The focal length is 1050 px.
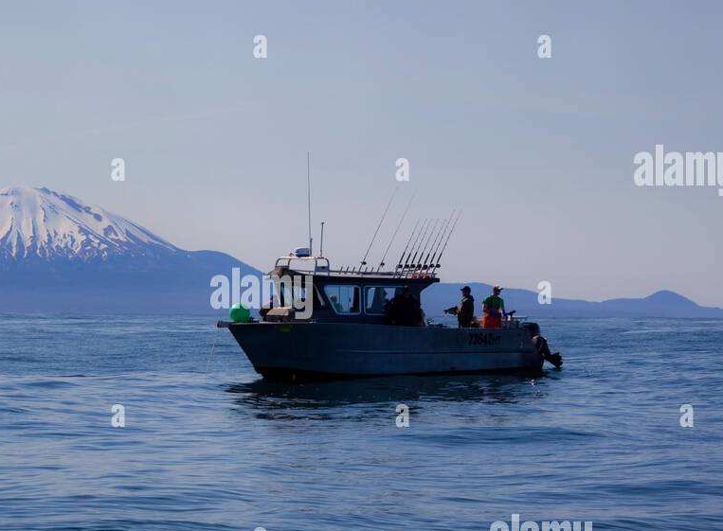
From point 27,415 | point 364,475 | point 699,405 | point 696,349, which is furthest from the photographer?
point 696,349

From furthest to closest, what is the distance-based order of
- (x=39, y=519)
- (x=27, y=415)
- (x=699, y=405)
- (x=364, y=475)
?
(x=699, y=405)
(x=27, y=415)
(x=364, y=475)
(x=39, y=519)

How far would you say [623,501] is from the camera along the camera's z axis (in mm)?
17525

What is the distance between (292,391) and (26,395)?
9721 millimetres

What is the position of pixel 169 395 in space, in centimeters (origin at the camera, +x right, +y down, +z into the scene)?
(-703, 475, 3802)

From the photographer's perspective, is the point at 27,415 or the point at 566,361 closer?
the point at 27,415

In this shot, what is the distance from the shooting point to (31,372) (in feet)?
162

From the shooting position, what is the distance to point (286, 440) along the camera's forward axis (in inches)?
986

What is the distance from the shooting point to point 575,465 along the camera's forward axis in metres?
21.9

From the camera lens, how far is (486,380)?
41.5m

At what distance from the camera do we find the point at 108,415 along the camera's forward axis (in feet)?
100

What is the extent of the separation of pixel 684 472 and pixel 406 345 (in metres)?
17.6

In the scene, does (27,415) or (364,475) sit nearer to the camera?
(364,475)

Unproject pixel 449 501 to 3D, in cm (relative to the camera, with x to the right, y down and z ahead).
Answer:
(143, 383, 1710)

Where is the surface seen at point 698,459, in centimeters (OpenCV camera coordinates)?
(714, 415, 2295)

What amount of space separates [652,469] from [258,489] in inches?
330

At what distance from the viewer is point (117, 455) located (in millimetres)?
21808

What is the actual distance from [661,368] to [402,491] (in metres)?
40.6

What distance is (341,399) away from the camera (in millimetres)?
34061

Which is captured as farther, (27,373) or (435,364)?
(27,373)

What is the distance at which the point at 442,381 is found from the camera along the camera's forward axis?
1546 inches

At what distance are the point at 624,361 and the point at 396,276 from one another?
2861 cm

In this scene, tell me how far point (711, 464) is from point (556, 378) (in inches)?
947
